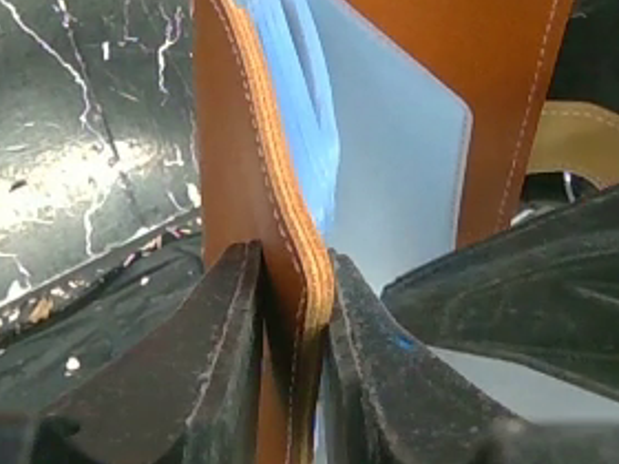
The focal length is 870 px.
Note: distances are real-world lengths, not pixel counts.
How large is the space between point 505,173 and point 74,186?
0.847 ft

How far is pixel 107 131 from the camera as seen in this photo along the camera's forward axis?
41.3cm

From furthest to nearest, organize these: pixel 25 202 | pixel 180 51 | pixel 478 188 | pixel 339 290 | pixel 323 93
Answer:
pixel 180 51, pixel 25 202, pixel 478 188, pixel 323 93, pixel 339 290

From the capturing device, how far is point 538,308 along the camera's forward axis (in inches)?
6.41

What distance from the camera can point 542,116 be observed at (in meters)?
0.201

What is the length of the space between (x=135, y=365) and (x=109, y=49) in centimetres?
33.9

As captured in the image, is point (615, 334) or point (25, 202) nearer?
point (615, 334)

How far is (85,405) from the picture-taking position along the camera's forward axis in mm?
81

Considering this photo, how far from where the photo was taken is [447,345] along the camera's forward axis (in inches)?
6.77

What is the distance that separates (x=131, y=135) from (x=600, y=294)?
0.994ft

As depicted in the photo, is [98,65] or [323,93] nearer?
[323,93]

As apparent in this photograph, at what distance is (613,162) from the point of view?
21.3cm

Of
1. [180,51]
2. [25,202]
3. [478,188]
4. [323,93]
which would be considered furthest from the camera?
[180,51]

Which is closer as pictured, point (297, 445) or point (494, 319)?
point (297, 445)

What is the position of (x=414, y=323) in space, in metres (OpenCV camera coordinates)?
(0.020, 0.017, 0.168)

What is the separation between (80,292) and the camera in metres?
0.420

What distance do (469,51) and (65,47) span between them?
0.865 ft

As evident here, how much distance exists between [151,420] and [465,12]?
0.405 feet

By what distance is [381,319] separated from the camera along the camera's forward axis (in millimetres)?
109

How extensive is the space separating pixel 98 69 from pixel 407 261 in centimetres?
27.0

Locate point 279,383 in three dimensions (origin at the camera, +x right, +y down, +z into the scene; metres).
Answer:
(-0.004, 0.023, 0.133)

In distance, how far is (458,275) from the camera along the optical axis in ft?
0.527

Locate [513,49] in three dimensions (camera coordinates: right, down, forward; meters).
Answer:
(0.044, -0.039, 0.182)
